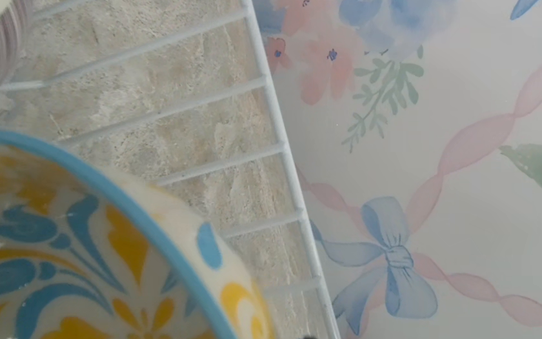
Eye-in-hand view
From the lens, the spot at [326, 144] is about 0.535 meters away.
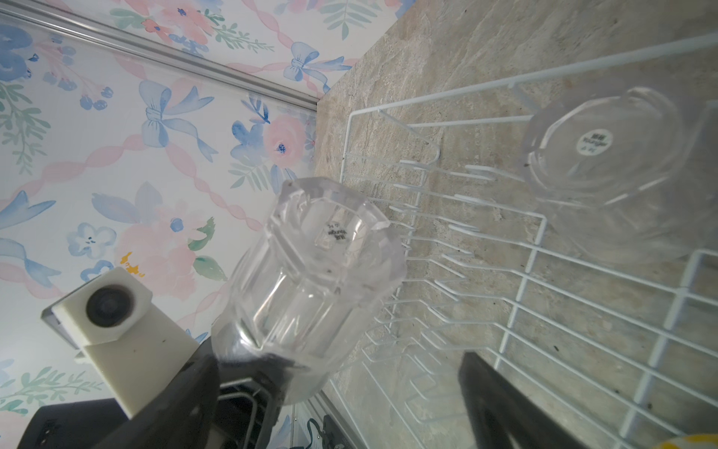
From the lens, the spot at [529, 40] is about 0.254 meters away.
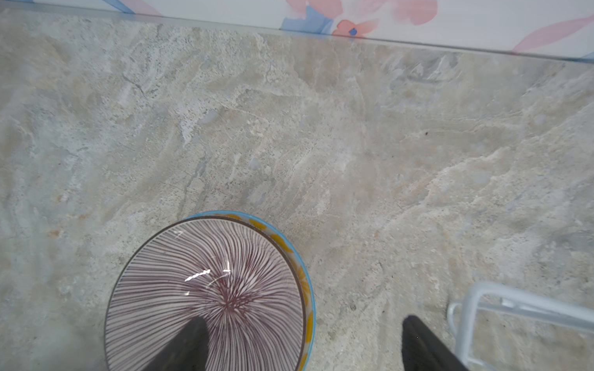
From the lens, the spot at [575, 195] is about 0.218 meters away.
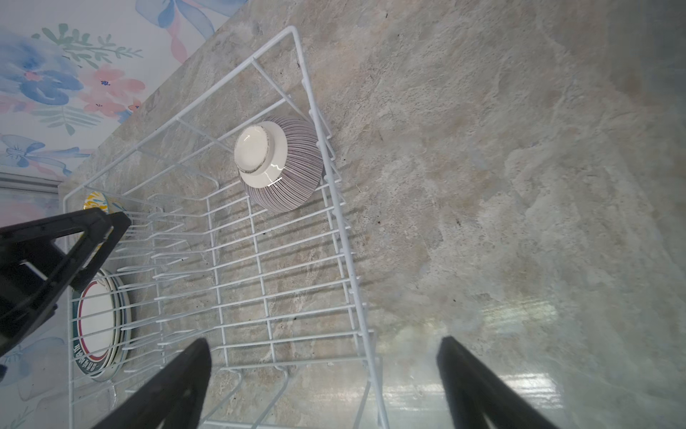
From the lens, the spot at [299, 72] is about 0.335 meters away.
